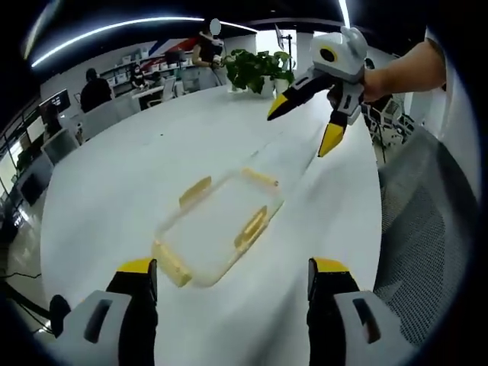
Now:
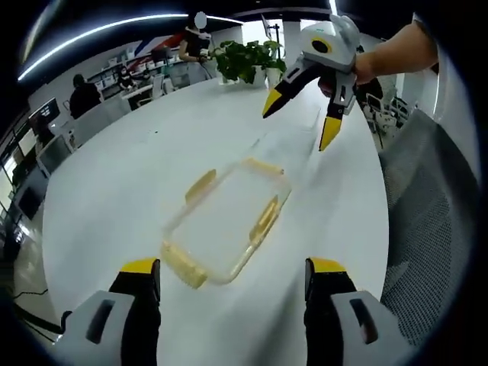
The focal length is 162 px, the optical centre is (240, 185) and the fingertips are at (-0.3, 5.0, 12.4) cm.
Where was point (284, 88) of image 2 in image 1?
[291, 93]
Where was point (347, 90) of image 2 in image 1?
[352, 99]
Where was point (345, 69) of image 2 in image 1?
[351, 79]
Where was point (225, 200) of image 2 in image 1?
[217, 206]
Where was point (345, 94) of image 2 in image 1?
[350, 103]
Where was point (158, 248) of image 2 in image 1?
[150, 246]
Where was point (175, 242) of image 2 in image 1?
[167, 242]
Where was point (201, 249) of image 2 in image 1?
[189, 251]
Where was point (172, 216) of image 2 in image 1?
[165, 218]
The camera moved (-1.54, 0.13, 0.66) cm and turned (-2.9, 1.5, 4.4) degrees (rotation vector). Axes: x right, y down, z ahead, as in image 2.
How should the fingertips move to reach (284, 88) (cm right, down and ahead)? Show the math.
In image 1: (291, 93)
Lens distortion: too large to triangulate
Depth by eye ≈ 21.0 cm
Right of the camera ≈ 6.8 cm
Down from the camera ≈ -14.9 cm
From the fingertips = (right, down, depth) - fingertips = (6.8, -14.9, 21.0) - (-0.3, 5.0, 12.4) = (7.1, -19.9, 8.6) cm
Would the fingertips close on that exact spot? no
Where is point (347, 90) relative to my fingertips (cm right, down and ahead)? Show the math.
In image 1: (352, 99)
Lens distortion: too large to triangulate
Depth by eye ≈ 16.1 cm
Right of the camera ≈ 15.0 cm
Down from the camera ≈ -13.3 cm
From the fingertips = (right, down, depth) - fingertips = (15.0, -13.3, 16.1) - (-0.3, 5.0, 12.4) = (15.3, -18.3, 3.7) cm
Would the fingertips close on that exact spot? no
